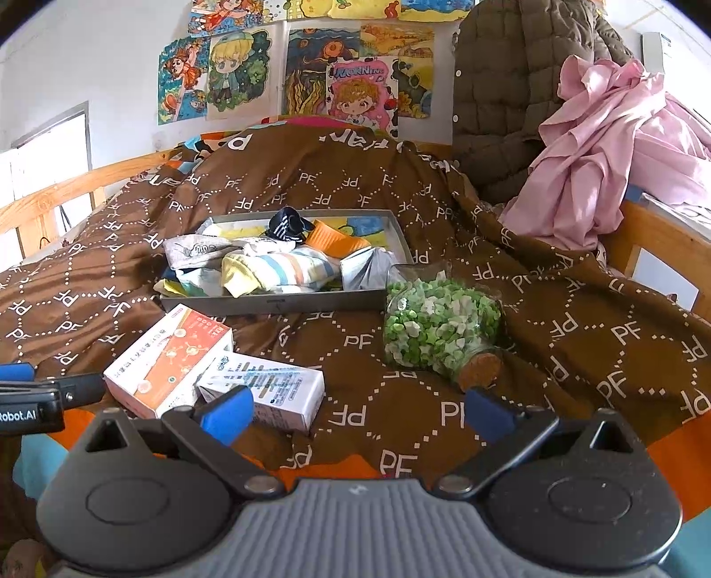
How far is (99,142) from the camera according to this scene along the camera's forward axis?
1.07 meters

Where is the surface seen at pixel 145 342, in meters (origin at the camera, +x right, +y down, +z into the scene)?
(-0.220, 0.034, 0.287)

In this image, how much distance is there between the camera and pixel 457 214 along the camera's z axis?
63.7cm

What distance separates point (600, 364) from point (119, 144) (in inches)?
69.84

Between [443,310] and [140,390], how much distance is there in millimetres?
306

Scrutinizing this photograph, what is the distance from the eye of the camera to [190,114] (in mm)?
1033

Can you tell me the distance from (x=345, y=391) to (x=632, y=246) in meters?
0.46

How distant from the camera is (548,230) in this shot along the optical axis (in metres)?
0.44

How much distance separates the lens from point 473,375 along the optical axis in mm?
291

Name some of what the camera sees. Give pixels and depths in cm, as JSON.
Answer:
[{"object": "crumpled pink garment", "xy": [622, 152], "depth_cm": 33.3}, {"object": "yellow-cuffed striped sock", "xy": [276, 271], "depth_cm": 40.6}, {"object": "white-and-blue box", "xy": [267, 389], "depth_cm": 28.5}, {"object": "dark navy sock", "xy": [286, 224], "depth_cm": 45.7}]

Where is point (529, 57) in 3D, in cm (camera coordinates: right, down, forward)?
(39.2, -58.0, 51.3)

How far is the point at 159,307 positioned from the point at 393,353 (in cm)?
33.1

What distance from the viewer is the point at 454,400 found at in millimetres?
286

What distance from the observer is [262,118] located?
104.9 cm

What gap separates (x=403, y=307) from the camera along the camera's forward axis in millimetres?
345

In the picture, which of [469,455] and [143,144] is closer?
[469,455]

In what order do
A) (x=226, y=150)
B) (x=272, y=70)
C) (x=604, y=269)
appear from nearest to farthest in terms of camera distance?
(x=604, y=269) < (x=226, y=150) < (x=272, y=70)

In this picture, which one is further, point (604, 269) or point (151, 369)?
point (604, 269)
